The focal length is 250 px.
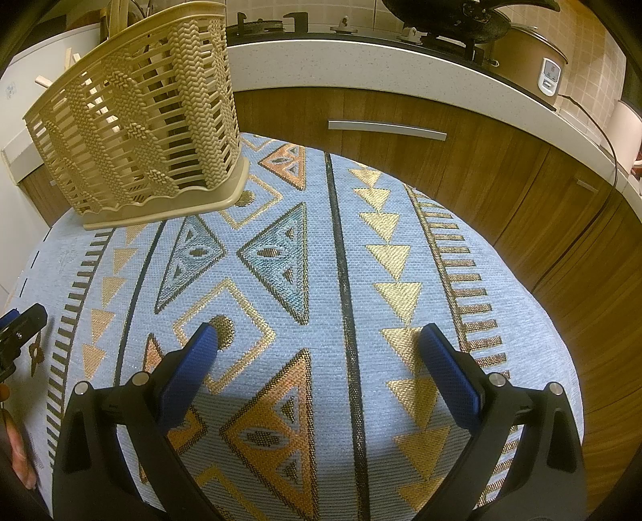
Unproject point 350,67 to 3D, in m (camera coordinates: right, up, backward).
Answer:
(0.029, 0.188, -0.183)

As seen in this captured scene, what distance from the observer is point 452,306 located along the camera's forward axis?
0.408 feet

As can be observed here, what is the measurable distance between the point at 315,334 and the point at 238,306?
4.3cm

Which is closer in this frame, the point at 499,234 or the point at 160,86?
the point at 160,86

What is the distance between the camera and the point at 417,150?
275 mm

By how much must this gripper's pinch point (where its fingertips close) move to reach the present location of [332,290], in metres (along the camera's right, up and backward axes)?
(0.005, 0.021, -0.002)

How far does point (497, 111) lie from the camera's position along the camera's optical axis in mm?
202

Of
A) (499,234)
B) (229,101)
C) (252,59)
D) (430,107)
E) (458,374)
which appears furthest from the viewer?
(499,234)

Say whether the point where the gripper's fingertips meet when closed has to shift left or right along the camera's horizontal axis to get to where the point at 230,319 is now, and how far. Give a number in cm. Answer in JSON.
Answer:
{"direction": "left", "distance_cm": 4.8}

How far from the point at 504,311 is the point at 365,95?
0.779 feet

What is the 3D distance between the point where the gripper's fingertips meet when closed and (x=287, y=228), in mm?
68

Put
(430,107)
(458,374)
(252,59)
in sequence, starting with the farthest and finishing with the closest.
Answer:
(430,107)
(252,59)
(458,374)

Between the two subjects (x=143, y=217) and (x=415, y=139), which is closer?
(x=143, y=217)

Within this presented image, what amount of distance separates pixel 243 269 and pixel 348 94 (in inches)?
8.22

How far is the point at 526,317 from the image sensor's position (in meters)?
0.12

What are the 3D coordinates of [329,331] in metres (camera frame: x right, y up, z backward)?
(0.005, -0.034, -0.118)

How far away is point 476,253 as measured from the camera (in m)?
0.15

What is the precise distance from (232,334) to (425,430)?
0.11m

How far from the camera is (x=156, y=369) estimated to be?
2.72 inches

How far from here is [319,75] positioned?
191mm

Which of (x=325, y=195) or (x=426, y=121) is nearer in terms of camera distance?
(x=325, y=195)

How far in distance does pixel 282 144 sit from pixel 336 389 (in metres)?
0.22

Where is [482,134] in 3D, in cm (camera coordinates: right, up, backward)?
(21.5, 16.9, -24.3)

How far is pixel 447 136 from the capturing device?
253 millimetres

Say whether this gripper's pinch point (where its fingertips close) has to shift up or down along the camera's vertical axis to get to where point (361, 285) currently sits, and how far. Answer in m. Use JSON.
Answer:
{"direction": "up", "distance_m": 0.024}

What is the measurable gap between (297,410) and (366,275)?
8.0cm

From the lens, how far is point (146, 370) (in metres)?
0.10
